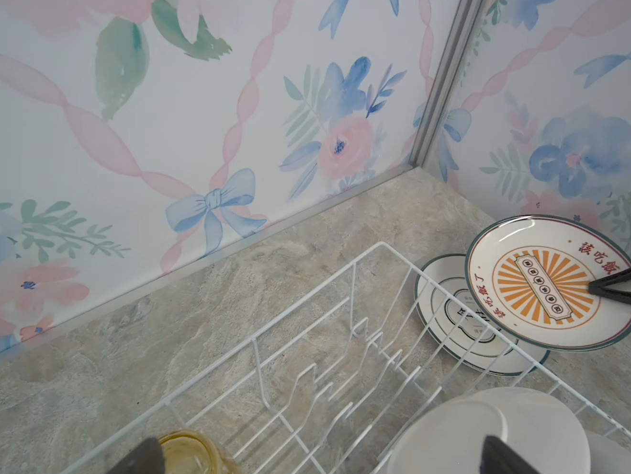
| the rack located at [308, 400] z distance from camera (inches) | 15 |
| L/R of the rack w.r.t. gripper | left |
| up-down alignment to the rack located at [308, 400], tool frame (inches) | down 9 |
